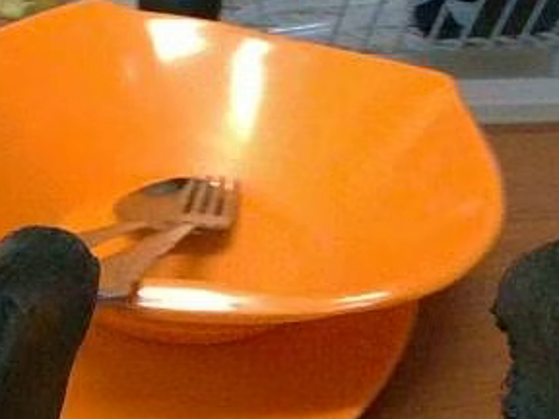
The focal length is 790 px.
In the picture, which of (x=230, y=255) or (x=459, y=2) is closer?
(x=230, y=255)

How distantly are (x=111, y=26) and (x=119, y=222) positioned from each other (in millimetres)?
88

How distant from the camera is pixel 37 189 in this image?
27.6cm

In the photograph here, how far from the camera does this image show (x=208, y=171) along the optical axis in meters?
0.312

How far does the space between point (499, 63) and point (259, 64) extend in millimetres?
219

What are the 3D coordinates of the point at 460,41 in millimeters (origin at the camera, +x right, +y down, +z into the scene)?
(109, -101, 473)

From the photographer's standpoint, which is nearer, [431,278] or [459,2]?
[431,278]

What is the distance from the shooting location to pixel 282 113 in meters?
0.314

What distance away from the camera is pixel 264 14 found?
1.553 ft

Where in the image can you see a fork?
(167, 218)

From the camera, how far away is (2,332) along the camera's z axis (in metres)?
0.075

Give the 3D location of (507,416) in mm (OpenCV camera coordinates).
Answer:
(29, 26, 102)

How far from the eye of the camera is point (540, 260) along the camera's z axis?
0.100 m

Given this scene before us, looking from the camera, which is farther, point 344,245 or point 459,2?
point 459,2

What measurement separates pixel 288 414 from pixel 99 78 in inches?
6.33

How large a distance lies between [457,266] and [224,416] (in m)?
0.074

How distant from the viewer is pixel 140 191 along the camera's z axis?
30.0 cm

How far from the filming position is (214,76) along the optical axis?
31.8 cm
